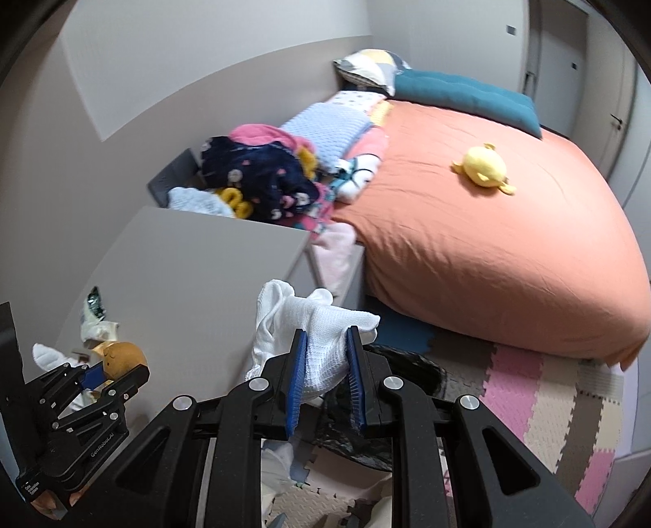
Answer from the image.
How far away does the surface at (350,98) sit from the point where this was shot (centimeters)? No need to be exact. 125
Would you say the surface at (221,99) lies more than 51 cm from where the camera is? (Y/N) Y
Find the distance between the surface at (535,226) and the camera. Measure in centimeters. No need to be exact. 67
